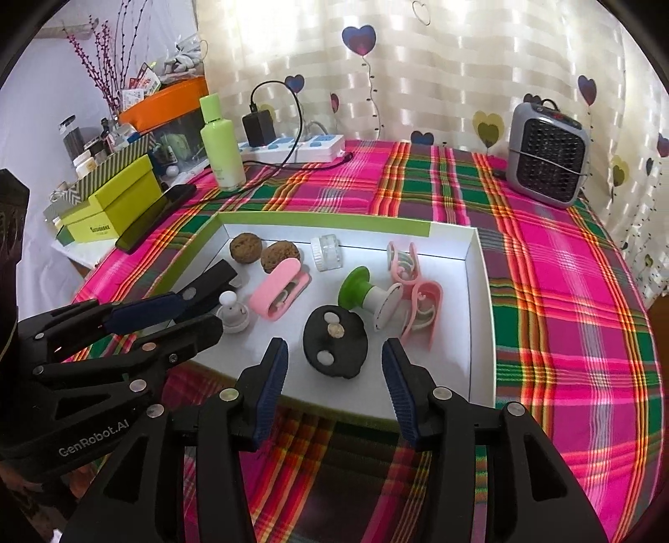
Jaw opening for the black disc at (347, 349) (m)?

0.039 m

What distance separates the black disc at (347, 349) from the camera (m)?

0.142 m

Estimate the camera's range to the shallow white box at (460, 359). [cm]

14.2 cm

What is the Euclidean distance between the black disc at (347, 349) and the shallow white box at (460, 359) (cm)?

7.3 cm

